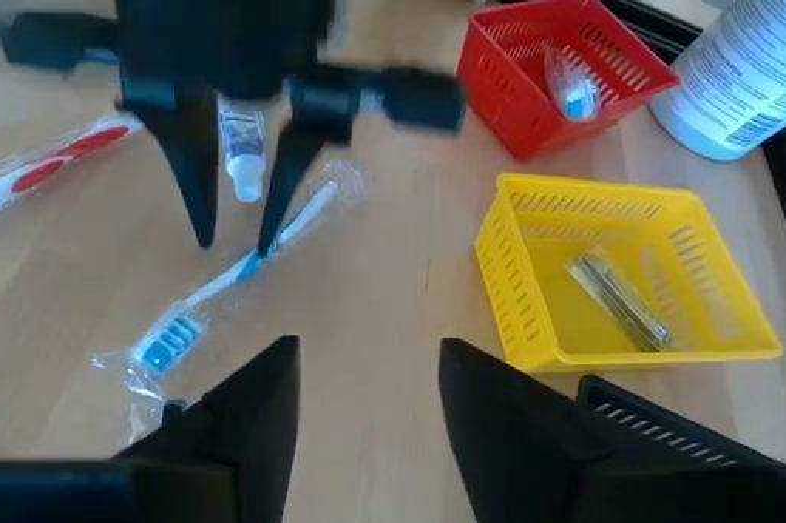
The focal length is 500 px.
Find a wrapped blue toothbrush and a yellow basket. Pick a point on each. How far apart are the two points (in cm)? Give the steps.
Wrapped blue toothbrush: pixel (216, 293), depth ≈ 26.7 cm
Yellow basket: pixel (701, 334), depth ≈ 31.3 cm
Difference in the image plane ≈ 29.7 cm
Depth difference = 31.3 − 26.7 = 4.6 cm
Distance = √(difference in the image plane² + depth difference²) = √(29.7² + 4.6²) = 30.1 cm
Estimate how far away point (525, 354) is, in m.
0.270
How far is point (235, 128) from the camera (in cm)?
30.3
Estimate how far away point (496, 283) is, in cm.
29.8
